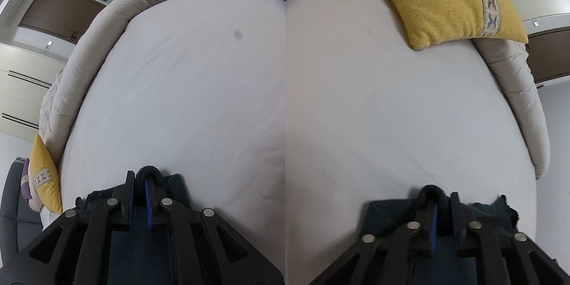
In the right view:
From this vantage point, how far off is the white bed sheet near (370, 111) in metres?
roughly 0.104 meters
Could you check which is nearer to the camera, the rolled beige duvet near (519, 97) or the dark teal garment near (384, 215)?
the dark teal garment
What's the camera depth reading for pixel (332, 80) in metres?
roughly 0.085 meters
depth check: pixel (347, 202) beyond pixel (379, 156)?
no
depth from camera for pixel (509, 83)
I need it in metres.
roughly 0.422 meters
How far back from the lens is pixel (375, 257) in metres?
roughly 0.051 meters
